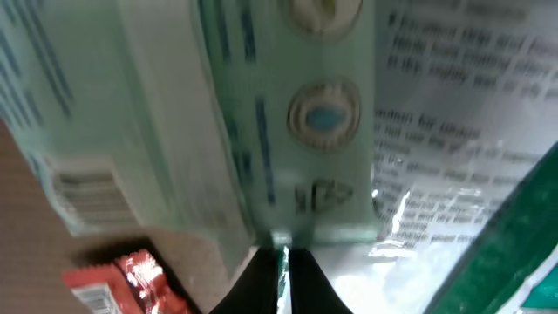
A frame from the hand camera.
Given the spot at (305, 296) and the spot at (51, 272), the farther one from the lens is the spot at (51, 272).
The camera sees the spot at (187, 286) at a depth of 109mm.
The z-distance from the camera to the spot at (323, 253) is 94mm.
The distance between the lens and the spot at (95, 279) is 96mm.
The spot at (98, 283) sits 96mm from the camera.
Measured from the camera, the spot at (40, 246) is 97mm away.
